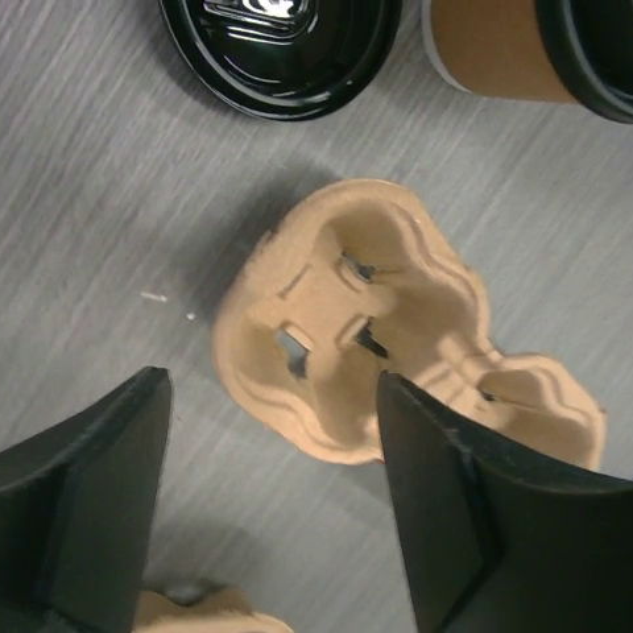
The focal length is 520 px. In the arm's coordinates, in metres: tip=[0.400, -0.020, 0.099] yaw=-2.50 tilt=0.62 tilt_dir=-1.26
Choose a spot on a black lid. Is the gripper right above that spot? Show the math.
Black lid: pixel (285, 60)
Going straight down, the gripper lands at: (246, 334)
Gap right in the picture ≈ 0.022 m
Gap up in the picture ≈ 0.097 m
Picture right, in the arm's axes = (cos(yaw), sin(yaw)) = (cos(-2.50), sin(-2.50)) = (-0.801, -0.598)
Picture up, in the arm's axes = (-sin(yaw), cos(yaw)) = (0.598, -0.801)
Move = gap right × picture right + gap up × picture up = 0.022 × (-0.801, -0.598) + 0.097 × (0.598, -0.801) = (0.040, -0.091) m
New position = tip + move = (0.400, -0.020) + (0.040, -0.091) = (0.440, -0.111) m
Length of the move = √(0.040² + (-0.091)²) = 0.099 m
Lined up (within 0.02 m)? 0.099 ≥ 0.02, so no
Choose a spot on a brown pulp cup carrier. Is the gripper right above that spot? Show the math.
Brown pulp cup carrier: pixel (355, 293)
Going straight down, the gripper lands at: (246, 334)
Gap right in the picture ≈ 0.059 m
Gap up in the picture ≈ 0.002 m
Picture right, in the arm's axes = (cos(yaw), sin(yaw)) = (cos(-2.50), sin(-2.50)) = (-0.801, -0.598)
Picture up, in the arm's axes = (-sin(yaw), cos(yaw)) = (0.598, -0.801)
Move = gap right × picture right + gap up × picture up = 0.059 × (-0.801, -0.598) + 0.002 × (0.598, -0.801) = (-0.046, -0.037) m
New position = tip + move = (0.400, -0.020) + (-0.046, -0.037) = (0.354, -0.057) m
Length of the move = √((-0.046)² + (-0.037)²) = 0.059 m
Lined up (within 0.02 m)? 0.059 ≥ 0.02, so no
